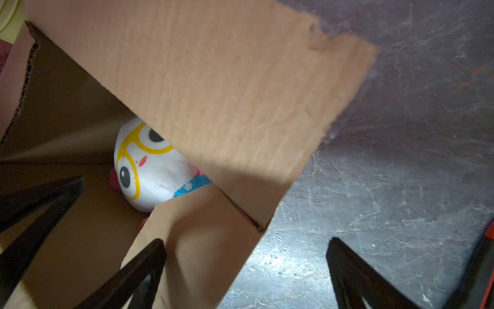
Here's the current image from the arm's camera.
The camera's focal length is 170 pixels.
the depth move for the box at (232, 73) to reach the plush toy at (155, 175), relative to the camera, is farther
To be in the horizontal centre of the wrist-camera image, the plush toy at (155, 175) would need to be nudged to the right.
The photo shows the plush toy at (155, 175), relative to the box at (232, 73), on the left.
